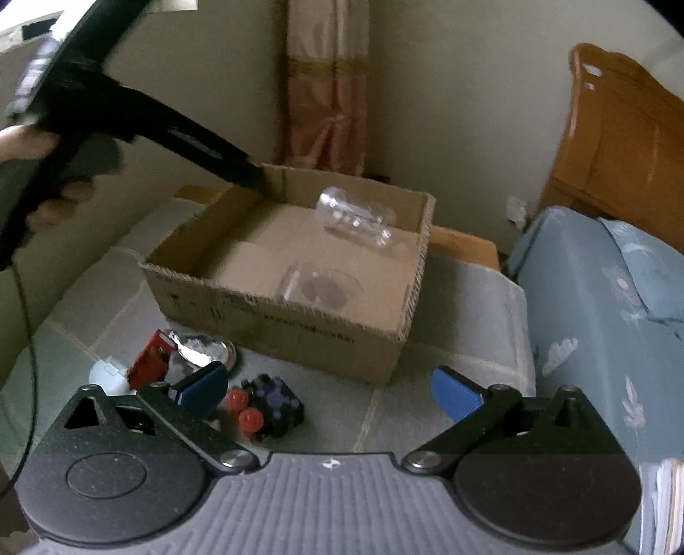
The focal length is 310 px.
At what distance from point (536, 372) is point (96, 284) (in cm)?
89.3

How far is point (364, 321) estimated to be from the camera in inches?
12.04

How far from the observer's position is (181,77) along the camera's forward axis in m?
0.461

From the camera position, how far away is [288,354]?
27.9cm

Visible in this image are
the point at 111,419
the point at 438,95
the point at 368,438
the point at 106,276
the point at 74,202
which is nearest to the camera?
the point at 111,419

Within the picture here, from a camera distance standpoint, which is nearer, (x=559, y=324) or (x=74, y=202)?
(x=74, y=202)

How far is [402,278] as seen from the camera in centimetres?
35.3

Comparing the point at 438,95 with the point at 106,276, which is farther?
the point at 438,95

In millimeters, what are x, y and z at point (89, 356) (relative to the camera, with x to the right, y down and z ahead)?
(-268, 69, 272)

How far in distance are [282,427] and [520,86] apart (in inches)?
46.36

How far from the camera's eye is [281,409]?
0.230 m

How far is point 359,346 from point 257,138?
0.783 m

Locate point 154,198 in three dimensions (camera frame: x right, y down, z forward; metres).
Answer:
(-0.344, -0.185, 0.532)

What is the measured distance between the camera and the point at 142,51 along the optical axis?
344 millimetres

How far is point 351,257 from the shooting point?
0.378 metres

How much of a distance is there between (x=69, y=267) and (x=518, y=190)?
53.10 inches

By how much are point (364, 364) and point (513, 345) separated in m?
0.187

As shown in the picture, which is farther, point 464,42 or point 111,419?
point 464,42

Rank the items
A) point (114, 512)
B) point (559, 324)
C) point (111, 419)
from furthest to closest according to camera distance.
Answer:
point (559, 324) > point (111, 419) > point (114, 512)

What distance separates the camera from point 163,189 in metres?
0.543

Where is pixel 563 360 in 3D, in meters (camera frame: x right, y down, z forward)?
(0.501, 0.144, 0.546)

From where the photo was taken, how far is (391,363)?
0.241 m

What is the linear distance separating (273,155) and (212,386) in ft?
3.126
